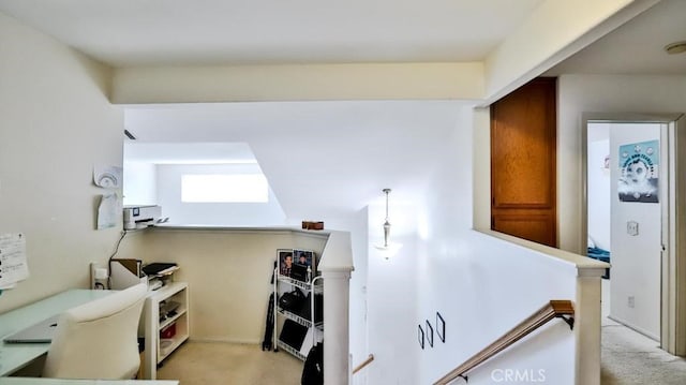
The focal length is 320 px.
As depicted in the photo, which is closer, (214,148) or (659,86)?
(659,86)

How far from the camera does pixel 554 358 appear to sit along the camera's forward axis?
60.5 inches

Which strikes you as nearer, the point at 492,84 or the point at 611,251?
the point at 492,84

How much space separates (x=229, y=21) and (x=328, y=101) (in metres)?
0.88

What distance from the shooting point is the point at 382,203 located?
15.2ft

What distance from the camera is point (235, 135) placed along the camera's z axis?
3260 mm

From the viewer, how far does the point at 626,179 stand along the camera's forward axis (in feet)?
9.55

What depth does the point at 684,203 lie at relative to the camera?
2.50m

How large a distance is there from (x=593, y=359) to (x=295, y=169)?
3.12m

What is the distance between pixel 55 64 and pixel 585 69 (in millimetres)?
3811

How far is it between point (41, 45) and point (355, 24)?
194 cm

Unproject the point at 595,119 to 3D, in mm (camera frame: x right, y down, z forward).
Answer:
(2074, -599, 2611)

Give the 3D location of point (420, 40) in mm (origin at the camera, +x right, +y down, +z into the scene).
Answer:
(502, -983, 2053)

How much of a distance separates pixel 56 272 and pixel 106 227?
1.57ft

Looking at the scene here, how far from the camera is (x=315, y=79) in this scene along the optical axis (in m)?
2.44

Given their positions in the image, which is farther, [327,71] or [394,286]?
[394,286]

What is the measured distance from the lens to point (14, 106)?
183 centimetres

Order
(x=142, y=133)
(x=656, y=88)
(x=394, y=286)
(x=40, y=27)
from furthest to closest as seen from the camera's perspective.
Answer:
(x=394, y=286) > (x=142, y=133) > (x=656, y=88) > (x=40, y=27)

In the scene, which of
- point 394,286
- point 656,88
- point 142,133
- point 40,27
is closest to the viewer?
point 40,27

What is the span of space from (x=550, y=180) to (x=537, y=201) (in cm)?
20

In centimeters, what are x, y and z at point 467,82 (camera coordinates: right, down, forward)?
(96, -85, 244)

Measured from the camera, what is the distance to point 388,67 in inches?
95.3

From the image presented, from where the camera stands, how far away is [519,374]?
6.08ft
